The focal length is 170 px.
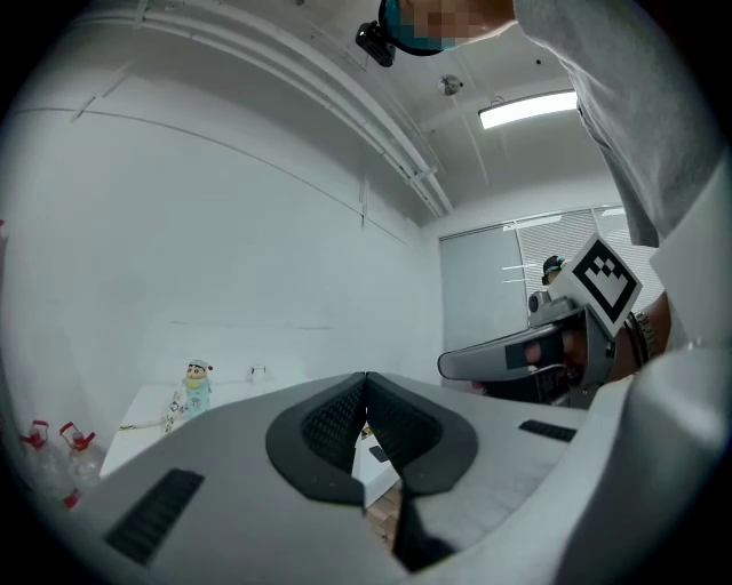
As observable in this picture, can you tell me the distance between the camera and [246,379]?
76.1cm

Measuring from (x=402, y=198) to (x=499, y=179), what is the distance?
1.371m

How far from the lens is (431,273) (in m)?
2.281

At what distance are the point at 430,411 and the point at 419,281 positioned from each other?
2.273 meters

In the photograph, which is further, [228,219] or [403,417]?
[228,219]

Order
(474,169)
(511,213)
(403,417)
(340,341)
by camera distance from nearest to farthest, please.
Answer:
(403,417), (340,341), (511,213), (474,169)

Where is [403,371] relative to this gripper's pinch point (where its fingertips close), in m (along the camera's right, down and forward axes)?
(0.396, 0.853, 1.686)

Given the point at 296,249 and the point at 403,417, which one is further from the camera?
the point at 296,249

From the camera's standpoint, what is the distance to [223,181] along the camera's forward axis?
715mm

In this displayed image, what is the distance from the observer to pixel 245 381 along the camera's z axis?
2.479ft

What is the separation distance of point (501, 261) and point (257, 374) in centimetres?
251.8

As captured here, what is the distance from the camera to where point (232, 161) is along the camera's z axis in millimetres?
738

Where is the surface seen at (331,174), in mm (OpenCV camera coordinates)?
(-305, -998, 1291)

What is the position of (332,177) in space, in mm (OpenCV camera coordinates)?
(-294, -965, 1298)

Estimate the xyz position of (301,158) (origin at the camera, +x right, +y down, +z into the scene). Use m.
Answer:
(-0.504, -1.025, 1.088)

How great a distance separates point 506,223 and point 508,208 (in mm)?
213

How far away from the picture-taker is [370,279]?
1539 mm

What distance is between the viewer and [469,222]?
1.980 m

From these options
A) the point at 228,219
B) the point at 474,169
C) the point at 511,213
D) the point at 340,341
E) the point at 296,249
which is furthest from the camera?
the point at 474,169

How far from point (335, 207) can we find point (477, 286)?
5.966 feet

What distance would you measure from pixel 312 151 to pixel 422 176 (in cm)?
108.1

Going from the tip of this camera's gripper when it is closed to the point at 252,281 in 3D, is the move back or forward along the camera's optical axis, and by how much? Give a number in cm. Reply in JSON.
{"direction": "forward", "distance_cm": 73.9}

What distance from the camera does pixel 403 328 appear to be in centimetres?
185.7

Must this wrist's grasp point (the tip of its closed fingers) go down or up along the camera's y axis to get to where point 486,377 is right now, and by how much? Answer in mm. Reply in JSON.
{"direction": "down", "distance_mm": 20}

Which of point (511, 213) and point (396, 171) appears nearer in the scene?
point (511, 213)

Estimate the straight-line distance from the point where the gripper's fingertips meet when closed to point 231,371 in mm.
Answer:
1006

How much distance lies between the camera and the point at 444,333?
209.6 cm
